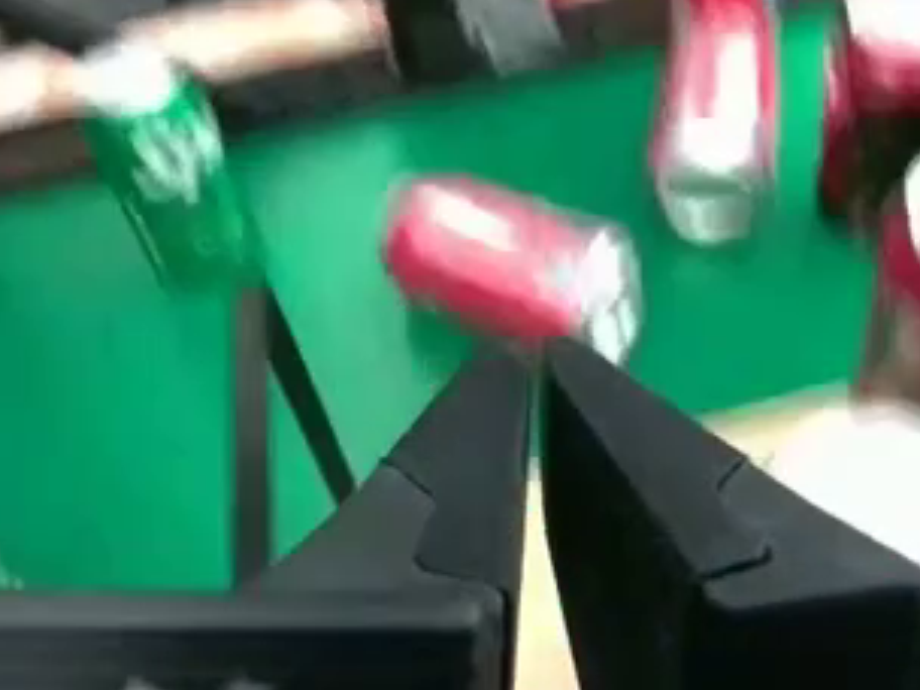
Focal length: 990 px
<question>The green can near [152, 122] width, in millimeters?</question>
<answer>62 millimeters</answer>
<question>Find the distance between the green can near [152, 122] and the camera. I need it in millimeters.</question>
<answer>489 millimeters</answer>
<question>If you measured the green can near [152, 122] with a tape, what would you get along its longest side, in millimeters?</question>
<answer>133 millimeters</answer>
